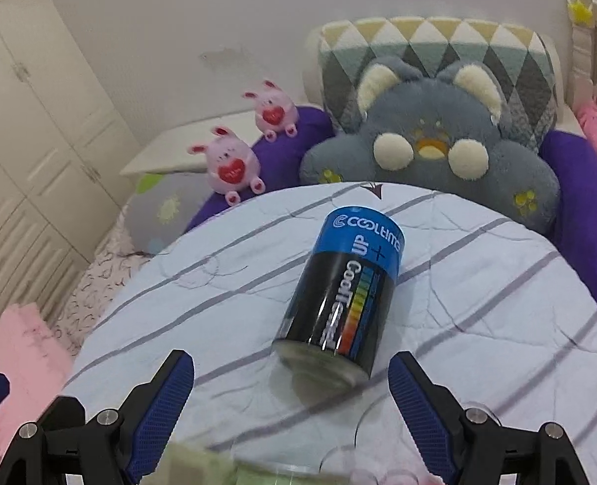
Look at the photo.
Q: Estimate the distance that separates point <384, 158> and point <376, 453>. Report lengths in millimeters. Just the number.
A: 644
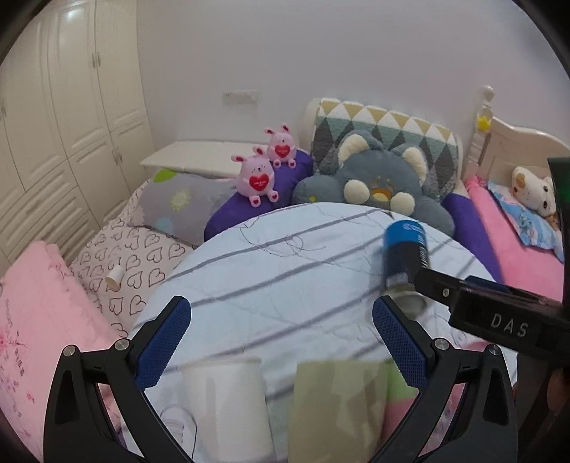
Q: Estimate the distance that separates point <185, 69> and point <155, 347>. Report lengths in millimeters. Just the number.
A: 1619
